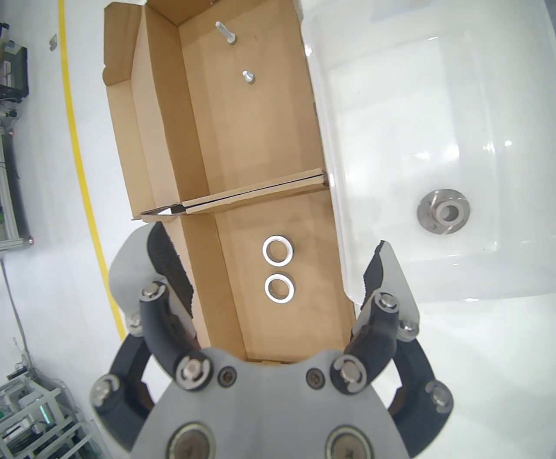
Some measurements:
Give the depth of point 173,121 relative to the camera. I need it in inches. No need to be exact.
12 in

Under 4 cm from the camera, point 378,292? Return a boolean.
False

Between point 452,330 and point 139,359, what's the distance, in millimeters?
365 mm

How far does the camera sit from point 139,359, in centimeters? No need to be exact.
8 cm

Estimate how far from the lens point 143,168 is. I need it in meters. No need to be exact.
0.46 m

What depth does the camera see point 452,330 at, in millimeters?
268 mm

